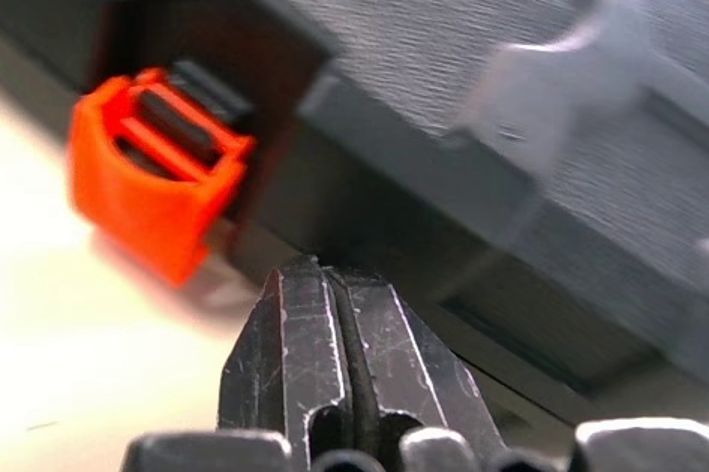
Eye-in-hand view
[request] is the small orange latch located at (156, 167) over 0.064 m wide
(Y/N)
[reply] N
